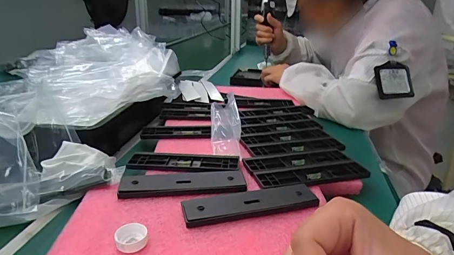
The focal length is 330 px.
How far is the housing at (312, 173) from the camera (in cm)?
45.3
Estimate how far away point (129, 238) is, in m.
0.320
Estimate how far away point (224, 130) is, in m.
0.557
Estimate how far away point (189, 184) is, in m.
0.418
